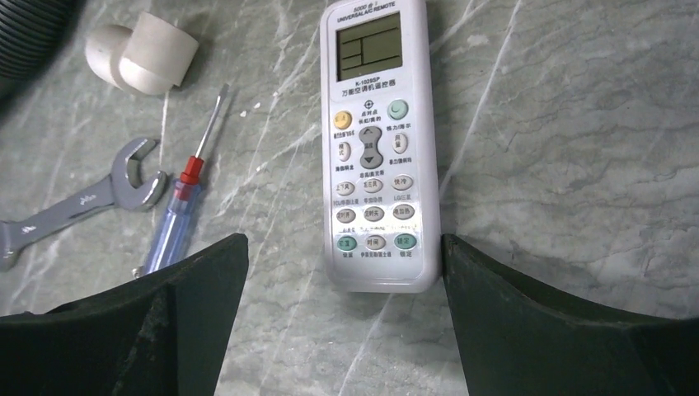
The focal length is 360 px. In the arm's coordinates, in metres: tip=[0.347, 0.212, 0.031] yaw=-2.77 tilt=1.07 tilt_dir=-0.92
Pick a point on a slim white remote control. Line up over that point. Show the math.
Slim white remote control: at (379, 157)
Spot straight below the gripper: (344, 241)
Offset right in the picture: about 0.017 m
Offset up in the picture: about 0.034 m
Picture right, in the arm's axes = (cos(yaw), sin(yaw)) = (cos(-2.77), sin(-2.77)) = (-0.932, -0.363)
Picture up, in the arm's axes = (-sin(yaw), cos(yaw)) = (0.363, -0.932)
Move = offset right * picture right + offset up * picture up = 0.017 * (-0.932, -0.363) + 0.034 * (0.363, -0.932) = (-0.004, -0.038) m
Target = tip + move = (0.347, 0.212) + (-0.004, -0.038) = (0.343, 0.174) m
Length of the move = sqrt((-0.004)^2 + (-0.038)^2) = 0.038 m
Lined up already (within 0.02 m)? 0.038 >= 0.02, so no
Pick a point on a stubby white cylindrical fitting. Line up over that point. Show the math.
Stubby white cylindrical fitting: at (161, 47)
Spot straight below the gripper: (344, 241)
Offset right in the picture: about -0.114 m
Offset up in the picture: about 0.111 m
Picture right, in the arm's axes = (cos(yaw), sin(yaw)) = (cos(-2.77), sin(-2.77)) = (-0.932, -0.363)
Picture up, in the arm's axes = (-sin(yaw), cos(yaw)) = (0.363, -0.932)
Move = offset right * picture right + offset up * picture up = -0.114 * (-0.932, -0.363) + 0.111 * (0.363, -0.932) = (0.147, -0.062) m
Target = tip + move = (0.347, 0.212) + (0.147, -0.062) = (0.494, 0.150) m
Length of the move = sqrt(0.147^2 + (-0.062)^2) = 0.160 m
Lined up already (within 0.02 m)? 0.160 >= 0.02, so no
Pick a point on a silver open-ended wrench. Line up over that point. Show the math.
Silver open-ended wrench: at (119, 190)
Spot straight below the gripper: (344, 241)
Offset right in the picture: about -0.173 m
Offset up in the picture: about 0.034 m
Picture right, in the arm's axes = (cos(yaw), sin(yaw)) = (cos(-2.77), sin(-2.77)) = (-0.932, -0.363)
Picture up, in the arm's axes = (-sin(yaw), cos(yaw)) = (0.363, -0.932)
Move = offset right * picture right + offset up * picture up = -0.173 * (-0.932, -0.363) + 0.034 * (0.363, -0.932) = (0.174, 0.031) m
Target = tip + move = (0.347, 0.212) + (0.174, 0.031) = (0.521, 0.243) m
Length of the move = sqrt(0.174^2 + 0.031^2) = 0.177 m
Lined up already (within 0.02 m)? 0.177 >= 0.02, so no
